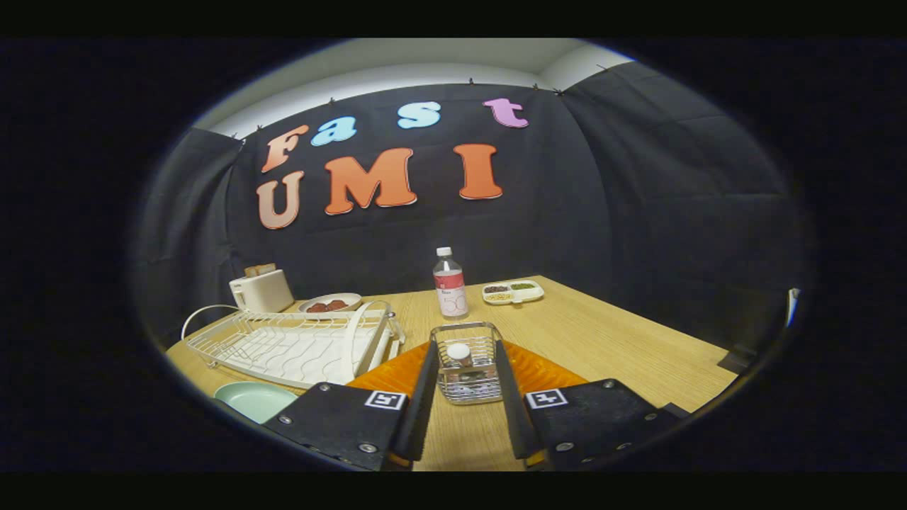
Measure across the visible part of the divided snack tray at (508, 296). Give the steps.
Real size: about 16.1 cm
Opposite edges: (482, 293), (542, 290)
Size in pixels = sqrt((542 - 482)^2 + (293 - 290)^2) = 60 px
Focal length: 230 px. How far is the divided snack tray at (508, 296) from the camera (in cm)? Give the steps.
Depth = focal length * real size / size in pixels = 230 * 16.1 / 60 = 61.7 cm
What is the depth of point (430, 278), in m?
0.82
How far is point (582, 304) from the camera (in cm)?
46.5
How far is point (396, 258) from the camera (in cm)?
80.3
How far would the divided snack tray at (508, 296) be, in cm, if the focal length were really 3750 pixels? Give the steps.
Depth = focal length * real size / size in pixels = 3750 * 16.1 / 60 = 1006.3 cm
